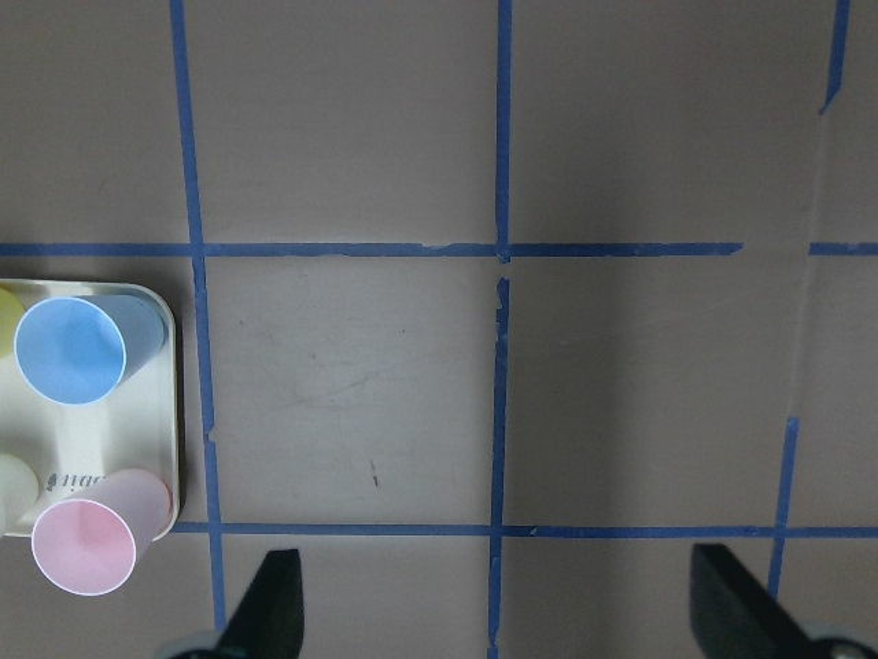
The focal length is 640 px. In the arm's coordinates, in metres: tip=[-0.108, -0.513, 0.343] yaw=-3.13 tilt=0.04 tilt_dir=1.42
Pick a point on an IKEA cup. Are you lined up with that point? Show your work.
IKEA cup: pixel (80, 346)
Going straight down, the gripper lands at: (464, 334)
Offset right in the image ≈ -0.294 m
Offset up in the image ≈ 0.002 m
Image right, in the arm's axes = (cos(yaw), sin(yaw)) = (cos(-3.13), sin(-3.13)) = (-1.000, -0.012)
Image up, in the arm's axes = (-sin(yaw), cos(yaw)) = (0.012, -1.000)
Move = offset right × image right + offset up × image up = -0.294 × (-1.000, -0.012) + 0.002 × (0.012, -1.000) = (0.294, 0.002) m
Target = tip + move = (-0.108, -0.513) + (0.294, 0.002) = (0.186, -0.511) m
Length of the move = √(0.294² + 0.002²) = 0.294 m
Lined up (within 0.02 m)? 0.294 ≥ 0.02, so no
